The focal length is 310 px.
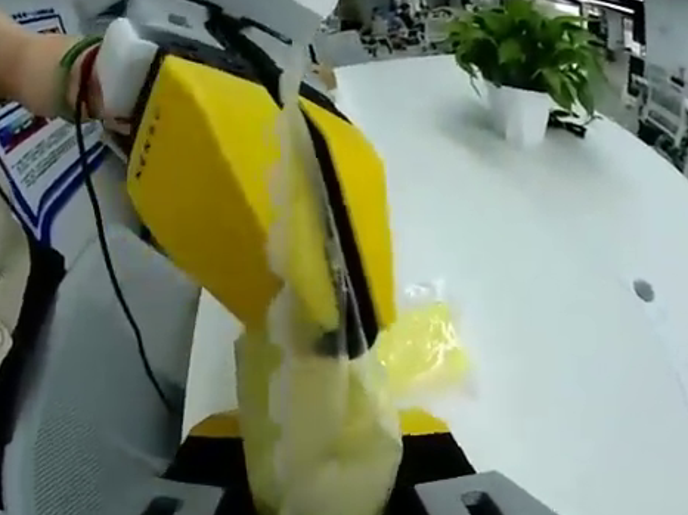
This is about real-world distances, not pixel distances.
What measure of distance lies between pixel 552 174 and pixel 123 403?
0.74 m

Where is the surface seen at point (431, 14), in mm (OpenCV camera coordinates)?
(1644, -4278, 4088)

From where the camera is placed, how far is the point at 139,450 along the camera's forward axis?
22.1cm

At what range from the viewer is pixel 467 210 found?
0.45 metres

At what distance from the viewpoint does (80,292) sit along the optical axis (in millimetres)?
251

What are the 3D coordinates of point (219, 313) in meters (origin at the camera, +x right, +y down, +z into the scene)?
(-0.162, 0.073, 0.379)

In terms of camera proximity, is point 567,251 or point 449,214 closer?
point 567,251

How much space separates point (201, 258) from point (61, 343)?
0.32m

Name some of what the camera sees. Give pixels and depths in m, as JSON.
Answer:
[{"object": "potted green plant", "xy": [526, 62], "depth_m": 0.425}, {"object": "white counter", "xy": [552, 217], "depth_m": 0.404}]

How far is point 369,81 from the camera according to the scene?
3.703ft

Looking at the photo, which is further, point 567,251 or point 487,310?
point 567,251

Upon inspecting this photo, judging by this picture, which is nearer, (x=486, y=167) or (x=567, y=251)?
(x=567, y=251)

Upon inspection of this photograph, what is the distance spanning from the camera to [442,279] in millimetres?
361

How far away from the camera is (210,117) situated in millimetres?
40

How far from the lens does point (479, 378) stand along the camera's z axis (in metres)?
0.27

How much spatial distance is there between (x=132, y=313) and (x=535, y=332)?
1.496ft

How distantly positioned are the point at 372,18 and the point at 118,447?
6.27 metres

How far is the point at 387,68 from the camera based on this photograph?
4.308 feet
